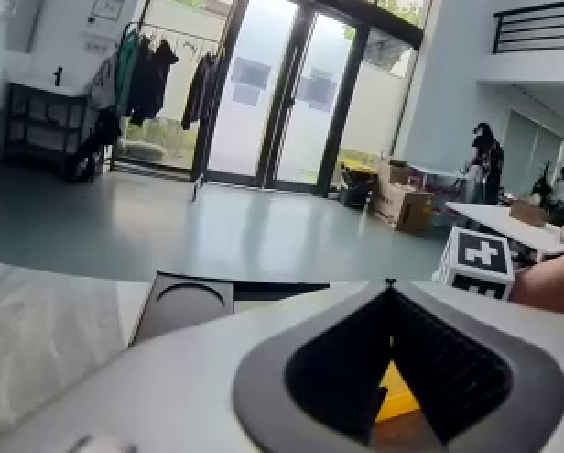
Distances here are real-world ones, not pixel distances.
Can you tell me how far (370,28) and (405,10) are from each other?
27.96 inches

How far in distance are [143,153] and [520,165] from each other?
6673mm

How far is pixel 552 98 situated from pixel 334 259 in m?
4.92

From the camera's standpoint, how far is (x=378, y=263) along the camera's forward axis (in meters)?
2.30

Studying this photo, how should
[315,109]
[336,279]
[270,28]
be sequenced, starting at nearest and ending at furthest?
1. [336,279]
2. [270,28]
3. [315,109]

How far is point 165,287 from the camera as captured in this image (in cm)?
37.7

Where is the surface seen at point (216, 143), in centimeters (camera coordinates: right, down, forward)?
(-77.0, -89.9, 320.0)

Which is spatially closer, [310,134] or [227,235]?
[227,235]

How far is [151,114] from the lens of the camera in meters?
2.54

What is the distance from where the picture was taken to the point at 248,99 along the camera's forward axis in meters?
3.05

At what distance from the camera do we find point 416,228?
3.09 metres

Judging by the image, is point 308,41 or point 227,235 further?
point 308,41

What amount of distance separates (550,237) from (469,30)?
3.77 metres

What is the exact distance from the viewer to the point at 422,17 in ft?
9.39

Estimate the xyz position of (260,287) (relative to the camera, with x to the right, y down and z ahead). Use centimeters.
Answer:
(-3.2, 8.7, 43.0)

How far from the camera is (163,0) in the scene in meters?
2.39

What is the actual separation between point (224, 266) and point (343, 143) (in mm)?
2341

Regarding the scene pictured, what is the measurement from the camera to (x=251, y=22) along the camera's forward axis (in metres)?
2.65

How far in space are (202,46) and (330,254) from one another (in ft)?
7.77

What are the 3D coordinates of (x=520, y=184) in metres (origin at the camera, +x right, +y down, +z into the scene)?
(5.130, -0.638, 4.530)

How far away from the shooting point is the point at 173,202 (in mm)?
2662

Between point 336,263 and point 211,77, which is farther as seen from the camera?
point 211,77

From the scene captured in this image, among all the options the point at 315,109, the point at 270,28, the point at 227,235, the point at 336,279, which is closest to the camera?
the point at 336,279
